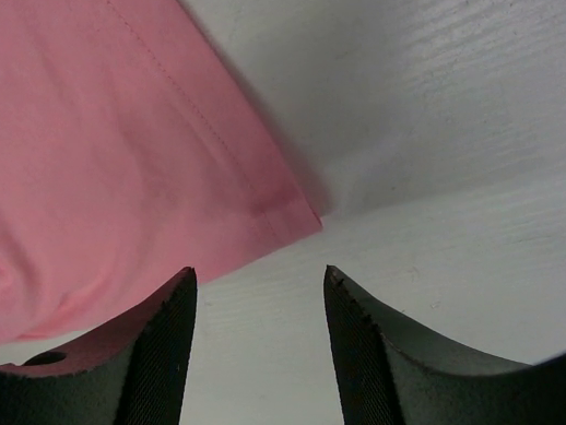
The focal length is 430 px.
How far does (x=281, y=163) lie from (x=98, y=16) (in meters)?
0.075

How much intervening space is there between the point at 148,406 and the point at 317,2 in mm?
112

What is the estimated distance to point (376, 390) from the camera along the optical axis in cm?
8.4

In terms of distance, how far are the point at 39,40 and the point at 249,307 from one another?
0.138 meters

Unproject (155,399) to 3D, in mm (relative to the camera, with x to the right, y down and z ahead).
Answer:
(-27, 39, 89)

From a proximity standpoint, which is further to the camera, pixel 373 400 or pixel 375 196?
pixel 375 196

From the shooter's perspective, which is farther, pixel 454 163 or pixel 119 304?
pixel 119 304

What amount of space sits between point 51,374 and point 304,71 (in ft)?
0.359

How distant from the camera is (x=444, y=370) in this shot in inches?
2.70

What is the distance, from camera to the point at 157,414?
0.299 ft

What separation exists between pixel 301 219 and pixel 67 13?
105 mm

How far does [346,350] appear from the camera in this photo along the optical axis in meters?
0.113

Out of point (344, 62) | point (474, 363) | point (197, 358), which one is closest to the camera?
point (474, 363)

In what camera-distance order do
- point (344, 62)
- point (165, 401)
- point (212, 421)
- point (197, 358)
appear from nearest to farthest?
1. point (165, 401)
2. point (344, 62)
3. point (197, 358)
4. point (212, 421)

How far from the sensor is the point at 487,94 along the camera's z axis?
133mm

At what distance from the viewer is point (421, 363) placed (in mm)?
73

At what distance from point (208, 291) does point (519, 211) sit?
0.134 metres

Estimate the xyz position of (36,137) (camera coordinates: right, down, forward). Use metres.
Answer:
(-0.094, -0.029, 0.159)

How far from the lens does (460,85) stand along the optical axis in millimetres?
132

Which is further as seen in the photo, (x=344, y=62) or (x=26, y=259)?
(x=26, y=259)

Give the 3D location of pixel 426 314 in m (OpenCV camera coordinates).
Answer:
(0.064, 0.045, 0.193)

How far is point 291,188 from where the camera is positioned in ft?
0.527

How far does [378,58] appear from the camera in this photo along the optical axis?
130mm
